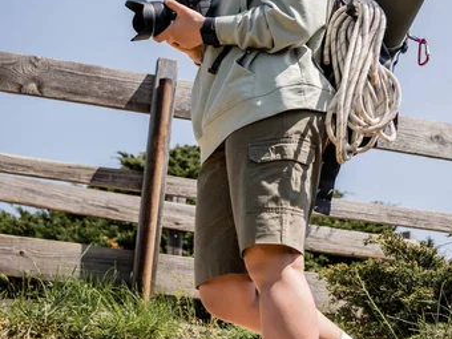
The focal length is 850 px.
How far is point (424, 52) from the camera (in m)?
3.10
